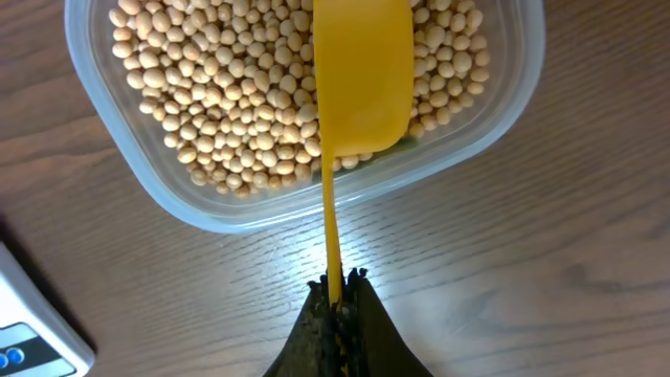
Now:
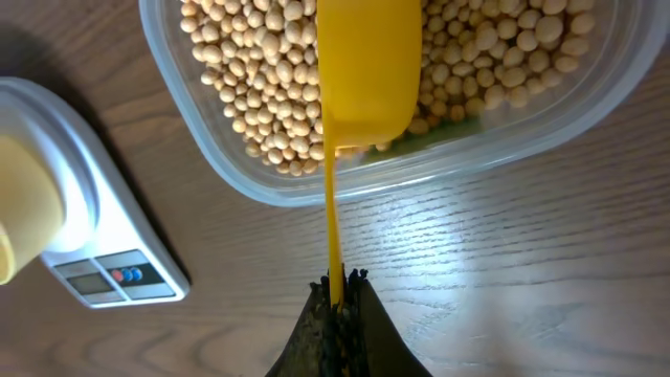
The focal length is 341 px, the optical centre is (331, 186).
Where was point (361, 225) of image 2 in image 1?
[300, 250]
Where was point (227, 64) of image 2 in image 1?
[168, 92]
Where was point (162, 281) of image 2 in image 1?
[58, 356]
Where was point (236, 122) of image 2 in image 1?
[179, 151]
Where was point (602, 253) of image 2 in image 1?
[503, 245]
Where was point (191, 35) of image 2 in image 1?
[124, 60]
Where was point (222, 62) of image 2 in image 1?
[162, 89]
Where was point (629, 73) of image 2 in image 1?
[523, 94]
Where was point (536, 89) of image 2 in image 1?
[455, 109]
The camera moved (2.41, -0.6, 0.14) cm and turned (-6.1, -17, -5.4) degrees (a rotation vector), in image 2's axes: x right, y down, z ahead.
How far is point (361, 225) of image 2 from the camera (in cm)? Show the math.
In image 1: (300, 250)
Lens distortion: small
With the camera's turn undone = (300, 250) rotated by (6.1, 17, 5.4) degrees = (398, 215)
Disparity in x = 398 - 361 = 37 px
Pixels from centre = 398 - 331 = 67 px
Depth = (focal length * move right - pixels from centre * move ahead) / disparity = (341 * 2.41 - 67 * 0.14) / 37 = (821.81 - 9.38) / 37 = 812.43 / 37 = 22.0 cm
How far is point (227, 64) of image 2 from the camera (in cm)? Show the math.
In image 1: (168, 92)
Lens distortion: small
With the camera's turn undone = (168, 92) rotated by (6.1, 17, 5.4) degrees = (287, 52)
Disparity in x = 287 - 227 = 60 px
Pixels from centre = 287 - 331 = -44 px
Depth = (focal length * move right - pixels from centre * move ahead) / disparity = (341 * 2.41 - (-44) * 0.14) / 60 = (821.81 - (-6.16)) / 60 = 827.97 / 60 = 13.8 cm
